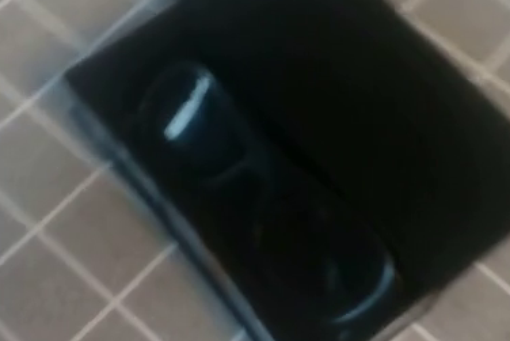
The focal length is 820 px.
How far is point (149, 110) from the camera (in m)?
0.34
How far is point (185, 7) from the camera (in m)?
0.35
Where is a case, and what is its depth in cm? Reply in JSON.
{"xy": [403, 109], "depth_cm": 33.2}
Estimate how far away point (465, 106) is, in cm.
33.2
